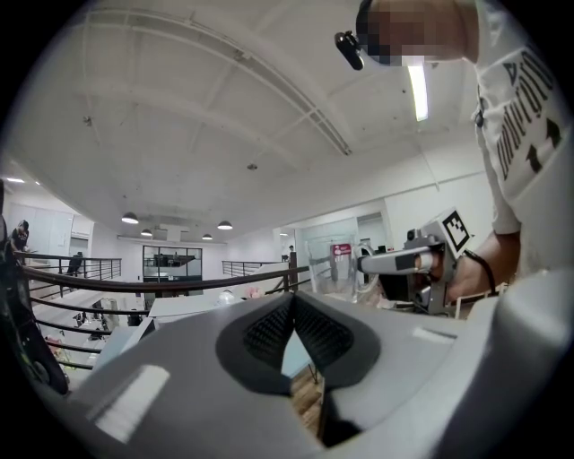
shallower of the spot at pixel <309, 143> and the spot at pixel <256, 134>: The spot at pixel <256, 134>
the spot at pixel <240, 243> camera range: 6.04 m
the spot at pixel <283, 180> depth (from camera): 4.14 m
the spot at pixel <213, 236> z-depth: 7.00 m
